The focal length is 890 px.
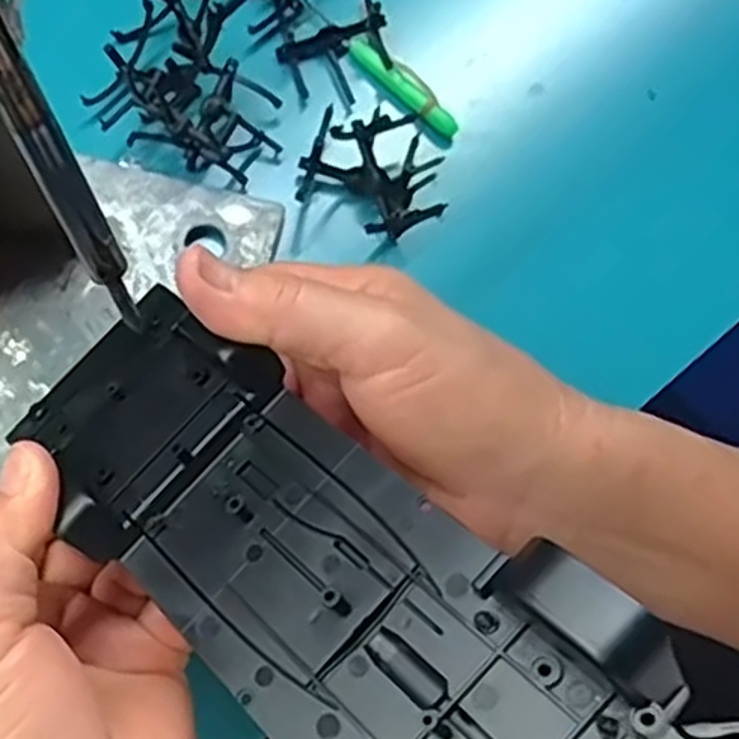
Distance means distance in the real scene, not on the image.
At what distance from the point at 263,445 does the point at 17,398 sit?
0.147 metres

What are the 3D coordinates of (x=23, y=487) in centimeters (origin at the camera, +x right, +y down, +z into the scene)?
(-9.4, 3.2, 23.0)

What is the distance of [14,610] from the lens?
21.6 centimetres

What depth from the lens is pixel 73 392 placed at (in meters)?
0.278

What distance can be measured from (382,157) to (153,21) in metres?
0.121

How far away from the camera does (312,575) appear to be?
0.720 ft

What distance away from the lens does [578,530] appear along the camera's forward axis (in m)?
0.268

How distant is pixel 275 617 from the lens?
8.54 inches

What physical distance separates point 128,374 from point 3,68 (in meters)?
0.097

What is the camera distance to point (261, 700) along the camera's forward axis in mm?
206

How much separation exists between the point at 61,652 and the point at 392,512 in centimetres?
9.6

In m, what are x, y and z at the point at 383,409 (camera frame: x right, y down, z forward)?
(0.003, 0.012, 0.246)

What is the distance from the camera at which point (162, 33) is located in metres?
0.421

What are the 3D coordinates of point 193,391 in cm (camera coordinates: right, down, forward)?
(-5.3, 0.7, 25.8)

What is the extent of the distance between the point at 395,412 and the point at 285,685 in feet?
0.260

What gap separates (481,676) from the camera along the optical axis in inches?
7.70

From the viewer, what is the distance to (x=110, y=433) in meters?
0.261
